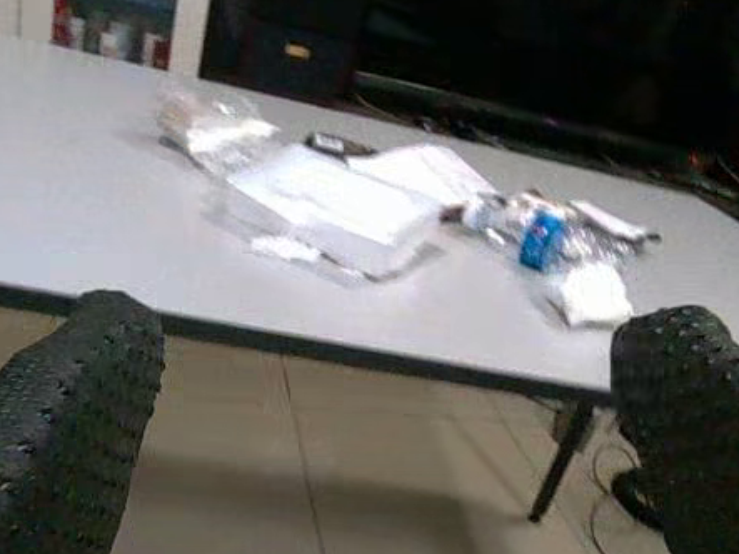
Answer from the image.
which of the spot at pixel (651, 327) and the spot at pixel (211, 184) does the camera see from farther away I think the spot at pixel (211, 184).
am i right that the spot at pixel (411, 262) is further from camera than the spot at pixel (27, 494)
Yes or no? yes
Need the closer of the spot at pixel (65, 548) and the spot at pixel (591, 294) to the camera. The spot at pixel (65, 548) is closer.
Where along the depth axis is the spot at pixel (421, 221), counting from the camera? Roughly 20.6 in from the viewpoint.
